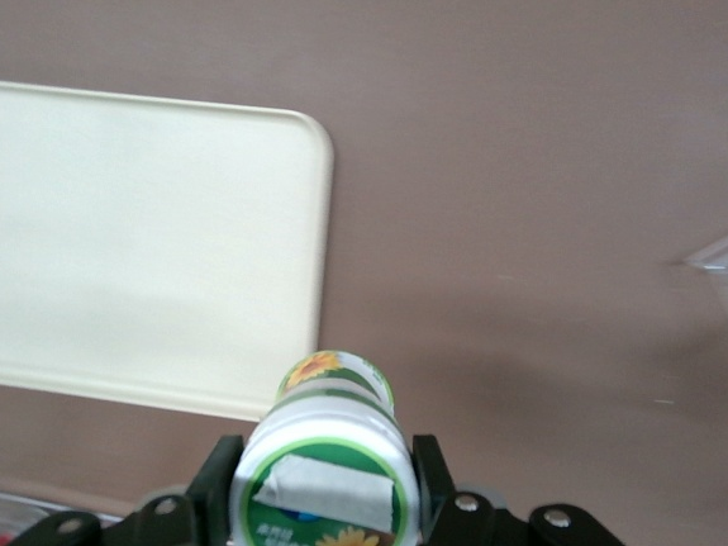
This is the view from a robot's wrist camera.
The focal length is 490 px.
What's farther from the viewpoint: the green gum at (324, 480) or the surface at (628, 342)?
It would be the surface at (628, 342).
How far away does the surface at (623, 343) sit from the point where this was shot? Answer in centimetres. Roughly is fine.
Close to 40 cm.
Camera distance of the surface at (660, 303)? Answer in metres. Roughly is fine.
It's about 0.40 m away.
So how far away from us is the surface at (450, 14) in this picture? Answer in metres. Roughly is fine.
It's roughly 0.37 m from the lens.
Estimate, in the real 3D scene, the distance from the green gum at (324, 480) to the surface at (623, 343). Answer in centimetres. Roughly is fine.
Somewhere around 36 cm.
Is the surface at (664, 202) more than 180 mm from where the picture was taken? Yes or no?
yes
